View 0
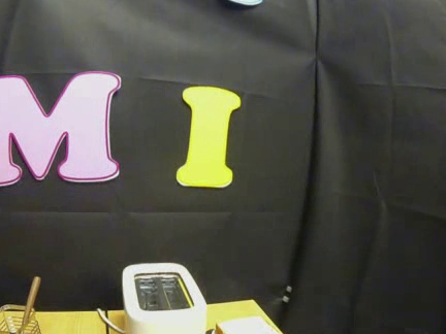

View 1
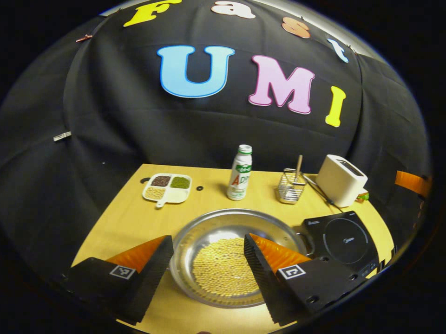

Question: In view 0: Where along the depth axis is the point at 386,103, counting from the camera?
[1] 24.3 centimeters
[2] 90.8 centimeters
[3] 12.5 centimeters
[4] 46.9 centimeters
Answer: [2] 90.8 centimeters

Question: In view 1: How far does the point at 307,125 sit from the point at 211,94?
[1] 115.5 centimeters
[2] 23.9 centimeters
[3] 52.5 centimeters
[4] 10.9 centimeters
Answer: [3] 52.5 centimeters

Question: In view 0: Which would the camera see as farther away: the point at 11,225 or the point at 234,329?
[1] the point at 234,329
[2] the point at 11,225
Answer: [2] the point at 11,225

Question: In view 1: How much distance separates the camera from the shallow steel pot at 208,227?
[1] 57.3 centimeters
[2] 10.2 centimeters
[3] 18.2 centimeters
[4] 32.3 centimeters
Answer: [4] 32.3 centimeters

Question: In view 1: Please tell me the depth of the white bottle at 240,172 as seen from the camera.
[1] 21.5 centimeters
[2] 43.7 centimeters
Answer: [2] 43.7 centimeters

